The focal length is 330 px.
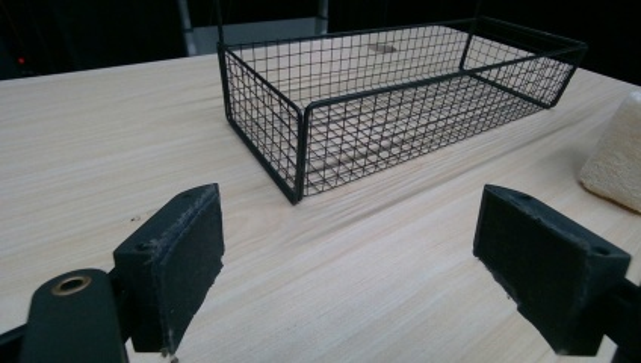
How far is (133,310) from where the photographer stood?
0.062m

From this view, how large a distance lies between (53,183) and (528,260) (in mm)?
310

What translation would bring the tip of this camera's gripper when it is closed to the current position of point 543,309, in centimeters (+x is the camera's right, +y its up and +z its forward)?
(3.9, -2.2, -4.0)

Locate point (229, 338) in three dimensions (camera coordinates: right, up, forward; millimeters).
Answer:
(-46, -81, 167)

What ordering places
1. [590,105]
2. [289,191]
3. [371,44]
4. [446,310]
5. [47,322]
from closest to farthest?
[47,322]
[446,310]
[289,191]
[590,105]
[371,44]

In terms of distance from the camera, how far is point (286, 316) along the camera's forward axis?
0.581ft

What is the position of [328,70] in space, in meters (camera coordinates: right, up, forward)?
(0.014, 0.159, 0.471)

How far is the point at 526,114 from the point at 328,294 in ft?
1.155

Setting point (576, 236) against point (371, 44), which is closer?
point (576, 236)

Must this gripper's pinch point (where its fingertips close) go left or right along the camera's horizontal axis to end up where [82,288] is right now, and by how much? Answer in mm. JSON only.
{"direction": "left", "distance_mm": 51}

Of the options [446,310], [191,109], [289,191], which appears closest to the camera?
[446,310]

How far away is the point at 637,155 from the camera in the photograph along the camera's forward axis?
0.247m

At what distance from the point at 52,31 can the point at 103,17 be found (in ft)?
0.613

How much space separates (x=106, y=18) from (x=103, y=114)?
3.620 feet

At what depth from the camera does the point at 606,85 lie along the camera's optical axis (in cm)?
48.7

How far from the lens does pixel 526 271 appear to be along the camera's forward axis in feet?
0.253

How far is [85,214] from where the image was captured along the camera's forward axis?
0.229 metres

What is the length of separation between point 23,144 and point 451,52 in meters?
0.606

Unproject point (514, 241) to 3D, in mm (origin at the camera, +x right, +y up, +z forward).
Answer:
(49, -15, 81)

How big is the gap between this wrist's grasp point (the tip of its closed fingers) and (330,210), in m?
0.132

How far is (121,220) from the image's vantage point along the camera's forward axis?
0.226m

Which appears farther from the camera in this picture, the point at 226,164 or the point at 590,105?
the point at 590,105

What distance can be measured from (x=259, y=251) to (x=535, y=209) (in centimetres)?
16.5

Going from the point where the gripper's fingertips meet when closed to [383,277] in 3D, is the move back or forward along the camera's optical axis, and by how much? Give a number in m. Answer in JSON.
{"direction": "forward", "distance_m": 0.088}

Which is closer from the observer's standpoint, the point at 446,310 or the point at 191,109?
the point at 446,310

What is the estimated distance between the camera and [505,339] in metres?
0.172

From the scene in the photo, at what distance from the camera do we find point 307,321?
6.91 inches
